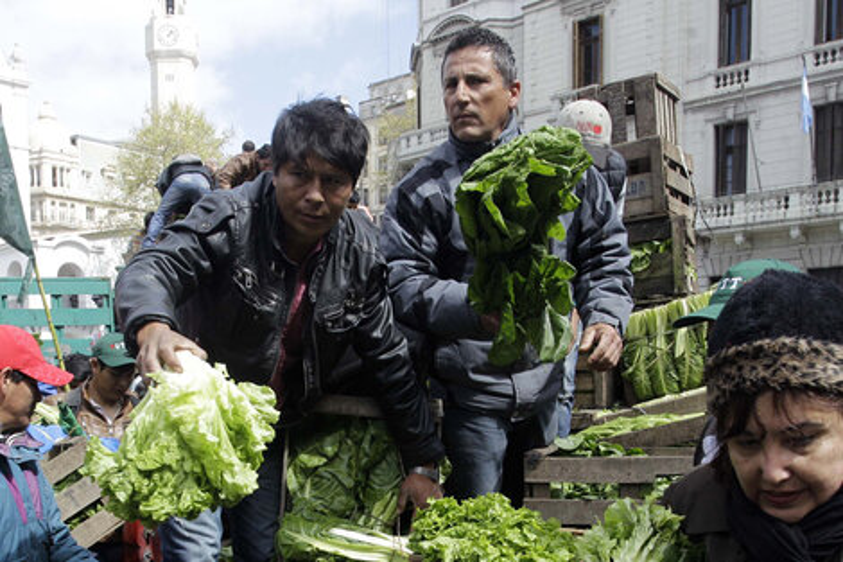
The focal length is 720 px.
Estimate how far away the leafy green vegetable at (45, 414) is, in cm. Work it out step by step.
Edges: (33, 416), (59, 416)
Actual size ≈ 21.4 cm
Size in the image = 59 - 33 = 26 px
Distance = focal length * actual size / size in the image = 720 * 21.4 / 26 = 592.6 cm
